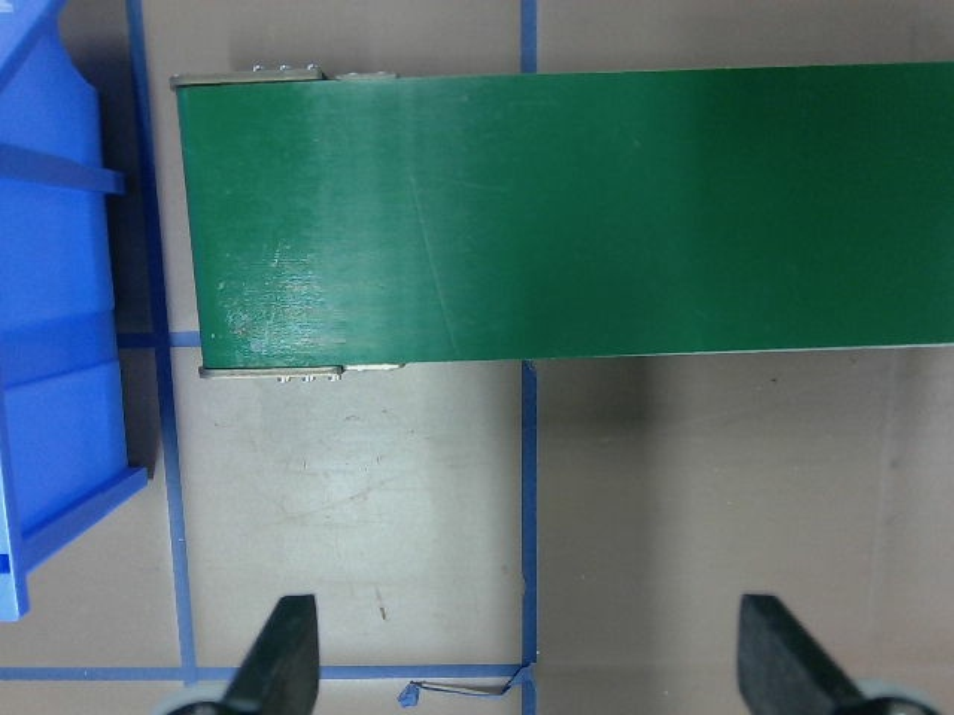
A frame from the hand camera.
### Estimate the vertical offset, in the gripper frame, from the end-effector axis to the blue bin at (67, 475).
down 34 mm

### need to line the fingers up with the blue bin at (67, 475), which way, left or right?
left

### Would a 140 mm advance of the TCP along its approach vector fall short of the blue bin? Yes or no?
yes

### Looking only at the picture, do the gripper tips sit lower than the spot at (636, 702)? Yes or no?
no

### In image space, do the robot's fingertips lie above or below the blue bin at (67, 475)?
below

